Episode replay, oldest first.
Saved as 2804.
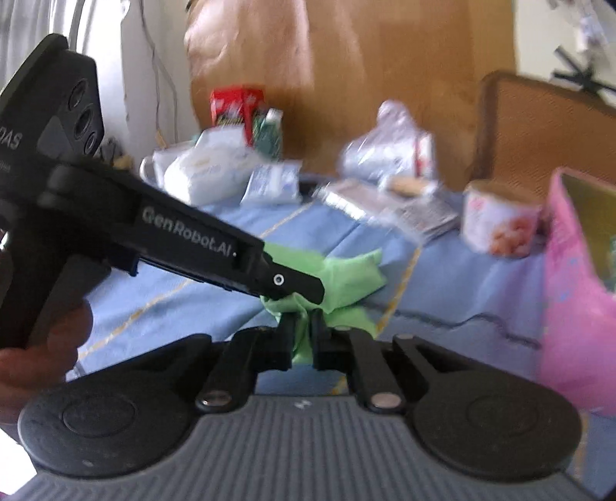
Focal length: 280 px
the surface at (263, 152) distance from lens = 20.4 in.
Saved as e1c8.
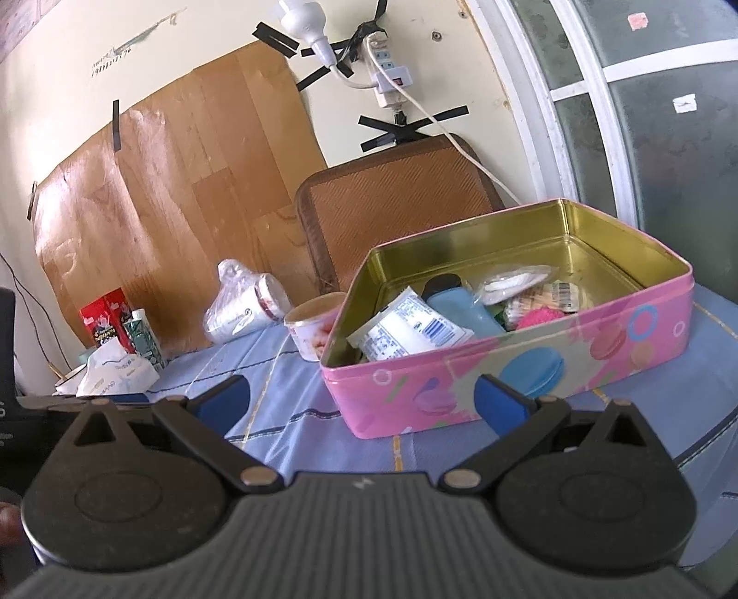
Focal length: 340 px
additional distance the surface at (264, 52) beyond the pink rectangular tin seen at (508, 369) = 13.0 in.
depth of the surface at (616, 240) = 11.6 in.
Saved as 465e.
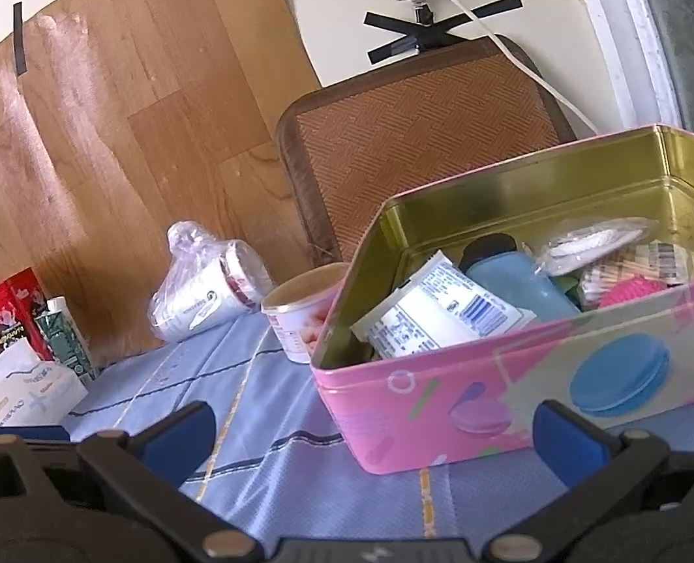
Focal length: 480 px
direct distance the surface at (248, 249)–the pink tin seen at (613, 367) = 19.9 in.
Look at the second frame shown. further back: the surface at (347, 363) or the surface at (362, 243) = The surface at (362, 243).
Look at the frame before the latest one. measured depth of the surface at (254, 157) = 23.7 in.
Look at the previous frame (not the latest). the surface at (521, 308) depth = 11.0 in.
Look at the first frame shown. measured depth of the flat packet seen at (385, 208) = 12.1 in.
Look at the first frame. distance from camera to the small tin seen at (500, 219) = 8.4 in.
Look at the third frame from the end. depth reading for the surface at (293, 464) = 1.5 in.
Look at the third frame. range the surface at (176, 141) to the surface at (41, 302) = 12.5 in.
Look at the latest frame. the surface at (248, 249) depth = 24.5 in.
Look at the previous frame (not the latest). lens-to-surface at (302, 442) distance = 10.3 in.
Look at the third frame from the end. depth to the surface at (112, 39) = 21.1 in.
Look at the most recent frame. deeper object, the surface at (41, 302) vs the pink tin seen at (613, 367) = The surface at (41, 302).
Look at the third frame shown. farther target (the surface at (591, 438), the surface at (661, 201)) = The surface at (661, 201).
